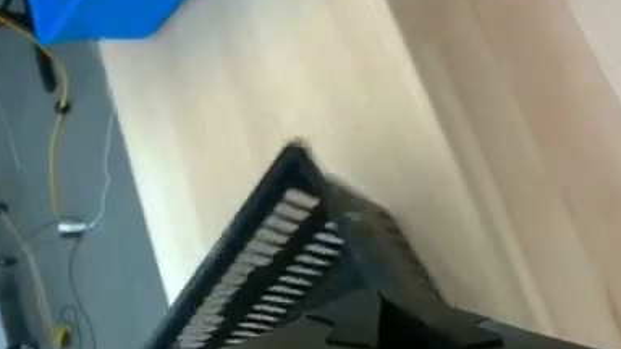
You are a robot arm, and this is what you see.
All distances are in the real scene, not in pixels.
> Distance from the point at (432, 248) to the point at (12, 54)?
122.3 inches
> Give me the range from the camera to the point at (38, 315).
97.7 inches
> What's farther from the viewpoint: the point at (207, 92) or the point at (12, 54)?
the point at (12, 54)
> depth from camera for the point at (568, 317)
11.6 inches
> What's the distance to the point at (432, 248) from the camera position?
7.6 inches
> Report the depth value at the point at (524, 16).
13.0 inches
> Distance from the point at (524, 16) to the point at (38, 315)?
106.3 inches
> How far off is the point at (495, 298) from whoever took this picture?
6.9 inches
